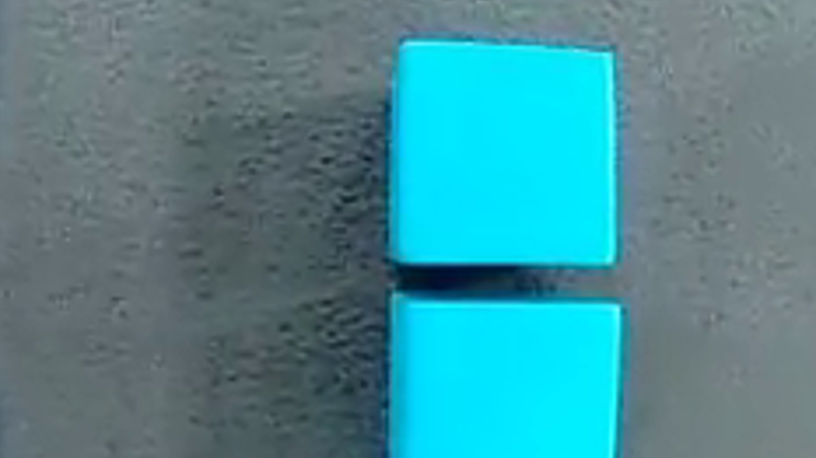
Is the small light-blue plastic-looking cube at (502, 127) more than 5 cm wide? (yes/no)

no

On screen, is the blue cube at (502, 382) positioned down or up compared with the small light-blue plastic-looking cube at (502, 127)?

down

